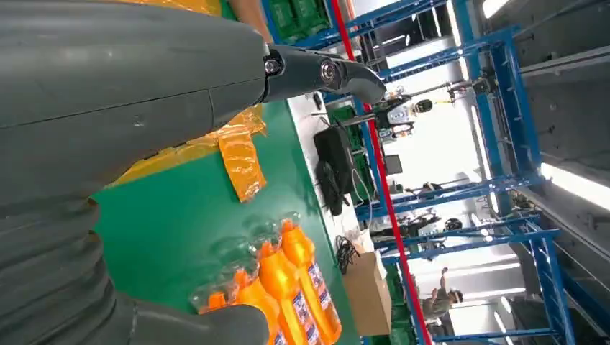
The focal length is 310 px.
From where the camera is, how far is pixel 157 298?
34.0cm

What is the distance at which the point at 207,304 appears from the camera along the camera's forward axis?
403 millimetres

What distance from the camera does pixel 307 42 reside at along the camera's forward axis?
2.547 meters

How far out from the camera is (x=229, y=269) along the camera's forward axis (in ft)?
1.549

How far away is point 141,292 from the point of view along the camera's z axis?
32.3 centimetres

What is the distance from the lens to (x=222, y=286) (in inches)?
16.92
